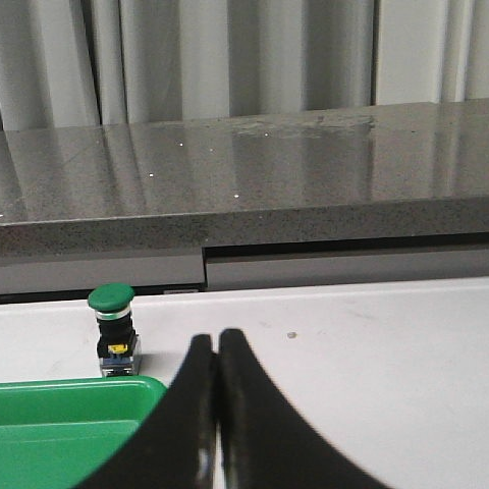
State whether the green button appears left or right of the gripper.

Confirmed: left.

How far is the green button beyond where the jaws currently end, along the gripper axis?

Approx. 10.5 in.

